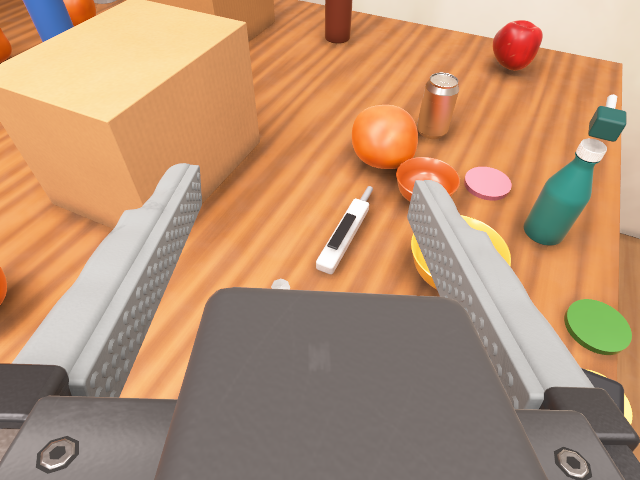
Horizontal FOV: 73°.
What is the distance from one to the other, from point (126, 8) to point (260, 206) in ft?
1.344

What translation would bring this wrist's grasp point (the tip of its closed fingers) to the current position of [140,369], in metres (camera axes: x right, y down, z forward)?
(-0.231, 0.189, 0.400)

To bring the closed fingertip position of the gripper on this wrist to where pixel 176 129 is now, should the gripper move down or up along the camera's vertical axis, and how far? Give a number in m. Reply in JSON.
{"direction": "up", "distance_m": 0.146}

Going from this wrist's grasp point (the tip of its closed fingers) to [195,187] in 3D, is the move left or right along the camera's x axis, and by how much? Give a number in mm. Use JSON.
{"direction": "left", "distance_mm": 39}

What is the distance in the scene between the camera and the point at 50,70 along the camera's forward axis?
1.976ft

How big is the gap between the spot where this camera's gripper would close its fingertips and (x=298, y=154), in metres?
0.719

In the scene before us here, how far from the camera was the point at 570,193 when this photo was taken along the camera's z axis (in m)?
0.634

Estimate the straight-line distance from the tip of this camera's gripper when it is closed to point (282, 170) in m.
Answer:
0.681

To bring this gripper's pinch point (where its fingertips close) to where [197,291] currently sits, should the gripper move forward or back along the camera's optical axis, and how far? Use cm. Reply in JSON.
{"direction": "forward", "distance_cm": 48.2}

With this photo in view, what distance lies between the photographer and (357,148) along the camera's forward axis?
0.795 metres

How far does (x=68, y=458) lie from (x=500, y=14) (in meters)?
1.799

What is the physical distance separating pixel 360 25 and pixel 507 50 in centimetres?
44.7

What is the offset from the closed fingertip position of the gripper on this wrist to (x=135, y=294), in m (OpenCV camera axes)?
(-0.038, 0.031, -0.069)

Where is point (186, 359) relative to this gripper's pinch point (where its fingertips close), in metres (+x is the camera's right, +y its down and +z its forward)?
(-0.174, 0.179, 0.410)

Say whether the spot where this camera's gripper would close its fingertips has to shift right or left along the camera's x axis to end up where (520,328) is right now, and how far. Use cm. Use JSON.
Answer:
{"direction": "right", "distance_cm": 4.9}

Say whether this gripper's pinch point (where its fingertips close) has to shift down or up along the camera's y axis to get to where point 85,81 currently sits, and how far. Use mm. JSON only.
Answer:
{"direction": "up", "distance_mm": 196}

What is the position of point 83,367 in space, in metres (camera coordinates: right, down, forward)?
(-0.043, 0.023, 0.078)

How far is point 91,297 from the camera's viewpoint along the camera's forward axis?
0.093m

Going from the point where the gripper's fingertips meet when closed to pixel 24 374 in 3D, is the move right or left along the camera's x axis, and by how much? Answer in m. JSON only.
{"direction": "left", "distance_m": 0.045}

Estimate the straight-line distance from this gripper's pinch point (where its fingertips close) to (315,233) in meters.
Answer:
0.561
